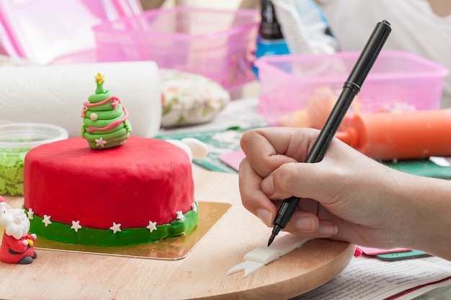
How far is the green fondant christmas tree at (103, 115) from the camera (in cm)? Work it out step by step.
Opposite edges: (99, 73), (99, 149)
True size ≈ 4.7 cm
Apparent size = 149 - 73 = 76 px
Focal length ≈ 1050 px
Depth = focal length * true size / apparent size = 1050 * 4.7 / 76 = 64.9 cm
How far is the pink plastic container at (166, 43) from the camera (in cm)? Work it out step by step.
Opposite edges: (95, 41), (246, 49)
True size ≈ 18.3 cm
Apparent size = sqrt((246 - 95)^2 + (49 - 41)^2) = 151 px
Depth = focal length * true size / apparent size = 1050 * 18.3 / 151 = 127.3 cm
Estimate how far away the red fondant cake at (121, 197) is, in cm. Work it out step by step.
Opposite edges: (23, 194), (194, 188)
True size ≈ 10.2 cm
Apparent size = sqrt((194 - 23)^2 + (194 - 188)^2) = 171 px
Depth = focal length * true size / apparent size = 1050 * 10.2 / 171 = 62.6 cm
